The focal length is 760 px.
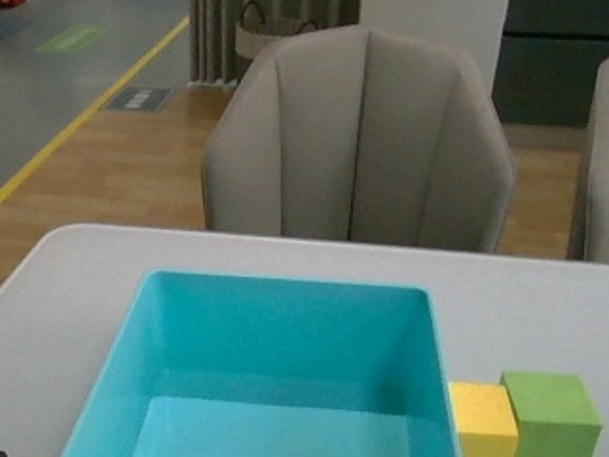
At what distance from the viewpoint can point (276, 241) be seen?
3.189 feet

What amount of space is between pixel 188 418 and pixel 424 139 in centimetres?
55.1

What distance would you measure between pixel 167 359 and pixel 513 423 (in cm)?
30.1

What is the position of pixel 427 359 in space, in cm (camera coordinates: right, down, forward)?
(9.5, 10.2, 58.6)

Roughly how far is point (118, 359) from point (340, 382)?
21.5 cm

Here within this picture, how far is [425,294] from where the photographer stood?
0.62m

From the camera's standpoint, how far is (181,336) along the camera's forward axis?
66.0 cm

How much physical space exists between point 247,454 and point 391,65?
1.996ft

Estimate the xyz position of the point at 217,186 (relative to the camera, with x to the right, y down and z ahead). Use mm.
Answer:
(-119, -55, 1037)

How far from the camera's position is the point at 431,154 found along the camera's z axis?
103.1cm

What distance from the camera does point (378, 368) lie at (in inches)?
26.04

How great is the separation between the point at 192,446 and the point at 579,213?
0.71 metres

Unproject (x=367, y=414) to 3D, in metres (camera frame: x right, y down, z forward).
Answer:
(0.053, 0.159, 0.639)

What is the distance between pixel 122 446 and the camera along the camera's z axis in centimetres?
54.9

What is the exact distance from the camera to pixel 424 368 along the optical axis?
59.8cm

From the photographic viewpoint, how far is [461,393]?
57.5 cm

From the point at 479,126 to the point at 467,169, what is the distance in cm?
5.6

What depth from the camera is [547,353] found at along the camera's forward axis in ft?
2.46
